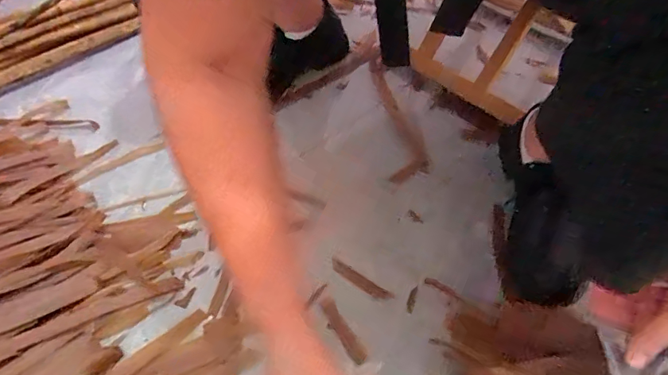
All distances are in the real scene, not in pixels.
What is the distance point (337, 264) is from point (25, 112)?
60.8 cm

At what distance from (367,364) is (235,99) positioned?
1.104ft

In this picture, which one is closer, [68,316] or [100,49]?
[68,316]

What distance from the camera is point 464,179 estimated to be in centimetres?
61.5

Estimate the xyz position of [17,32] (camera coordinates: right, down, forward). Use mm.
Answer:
(-584, -286, 816)

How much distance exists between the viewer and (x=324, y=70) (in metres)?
0.75

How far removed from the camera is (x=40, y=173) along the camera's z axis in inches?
26.25

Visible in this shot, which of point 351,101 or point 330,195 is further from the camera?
point 351,101

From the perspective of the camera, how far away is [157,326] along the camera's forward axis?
0.54m

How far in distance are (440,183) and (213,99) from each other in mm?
394

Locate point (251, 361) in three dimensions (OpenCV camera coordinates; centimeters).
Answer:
(-9.5, 20.0, 50.8)

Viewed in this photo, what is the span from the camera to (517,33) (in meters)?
0.64

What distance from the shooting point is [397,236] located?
58.9 centimetres

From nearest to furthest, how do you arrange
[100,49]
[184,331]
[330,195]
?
1. [184,331]
2. [330,195]
3. [100,49]

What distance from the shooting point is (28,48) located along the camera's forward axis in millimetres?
814

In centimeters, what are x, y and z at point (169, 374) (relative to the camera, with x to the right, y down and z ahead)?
(-18.4, 21.0, 49.4)

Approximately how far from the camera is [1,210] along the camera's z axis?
612mm

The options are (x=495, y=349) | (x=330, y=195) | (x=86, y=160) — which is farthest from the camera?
(x=86, y=160)

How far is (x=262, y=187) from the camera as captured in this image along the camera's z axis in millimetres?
334

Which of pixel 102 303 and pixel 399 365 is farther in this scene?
pixel 102 303

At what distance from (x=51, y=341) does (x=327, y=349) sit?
320mm

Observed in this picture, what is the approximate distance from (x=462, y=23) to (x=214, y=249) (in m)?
0.41

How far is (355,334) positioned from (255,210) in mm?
262
